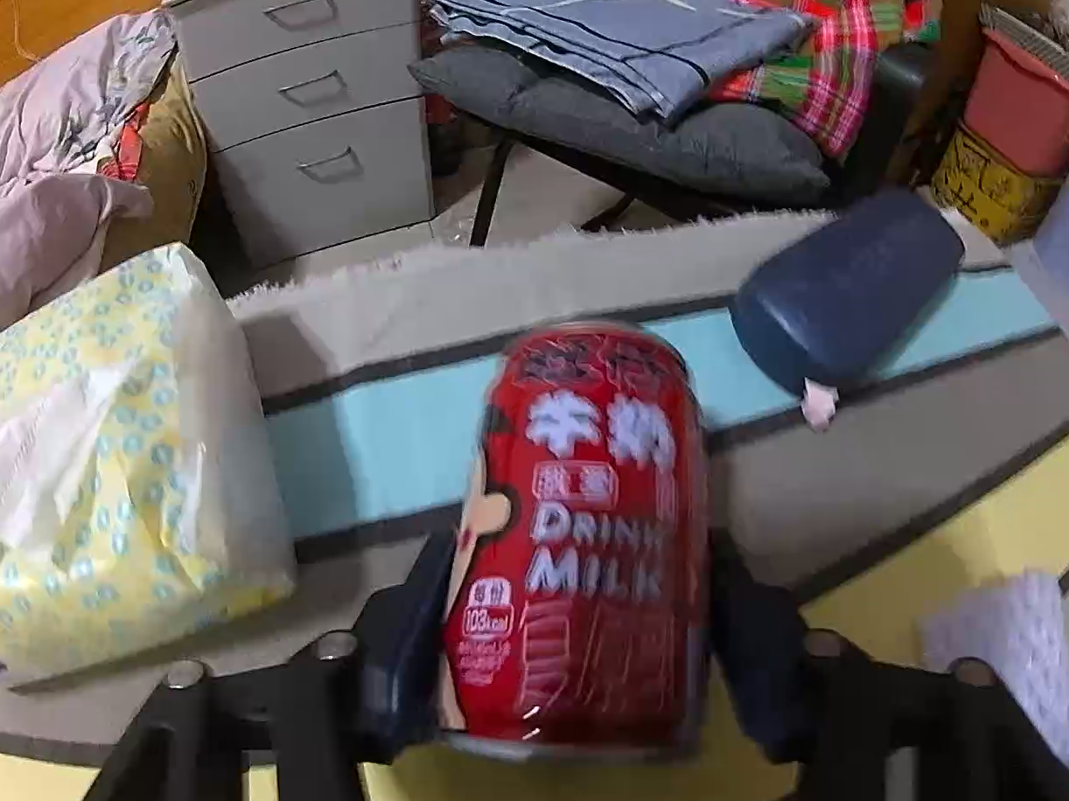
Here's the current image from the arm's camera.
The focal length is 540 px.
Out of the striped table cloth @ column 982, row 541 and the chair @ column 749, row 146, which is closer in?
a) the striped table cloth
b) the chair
a) the striped table cloth
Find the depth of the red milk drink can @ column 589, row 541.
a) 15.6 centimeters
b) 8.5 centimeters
b) 8.5 centimeters
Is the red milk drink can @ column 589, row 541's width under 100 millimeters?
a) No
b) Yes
b) Yes
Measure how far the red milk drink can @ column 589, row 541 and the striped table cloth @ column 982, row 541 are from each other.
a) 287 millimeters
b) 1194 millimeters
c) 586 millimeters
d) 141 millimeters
d) 141 millimeters
